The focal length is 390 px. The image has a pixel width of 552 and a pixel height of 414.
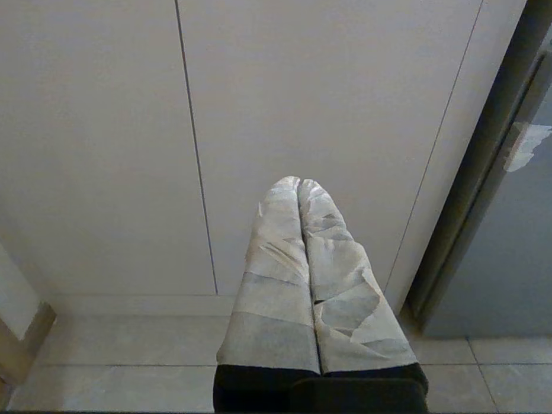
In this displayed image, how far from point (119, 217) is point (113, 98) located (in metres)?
0.322

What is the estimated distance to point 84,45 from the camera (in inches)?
25.56

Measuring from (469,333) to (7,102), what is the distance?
4.477 ft

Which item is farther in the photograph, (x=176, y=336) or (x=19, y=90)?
(x=176, y=336)

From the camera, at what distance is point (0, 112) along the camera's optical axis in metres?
0.723

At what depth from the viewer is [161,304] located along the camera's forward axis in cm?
118.9

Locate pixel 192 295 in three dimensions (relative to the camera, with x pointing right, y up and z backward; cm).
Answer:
(-25.6, -26.9, -116.3)

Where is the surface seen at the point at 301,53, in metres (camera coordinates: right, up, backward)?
(0.045, 0.271, -0.682)

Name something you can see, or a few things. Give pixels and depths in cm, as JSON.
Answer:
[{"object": "tiled floor", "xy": [151, 362], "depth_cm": 108.7}]

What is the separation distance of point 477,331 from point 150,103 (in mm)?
1162

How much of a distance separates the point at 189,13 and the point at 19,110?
15.27 inches

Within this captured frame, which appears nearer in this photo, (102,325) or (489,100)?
(489,100)

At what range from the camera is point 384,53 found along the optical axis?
0.692 meters

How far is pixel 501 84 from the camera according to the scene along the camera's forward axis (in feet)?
2.542

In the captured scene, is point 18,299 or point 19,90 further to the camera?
point 18,299

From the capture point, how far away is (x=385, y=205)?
95.0cm

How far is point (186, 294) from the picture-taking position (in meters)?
1.161

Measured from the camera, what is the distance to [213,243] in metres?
1.008
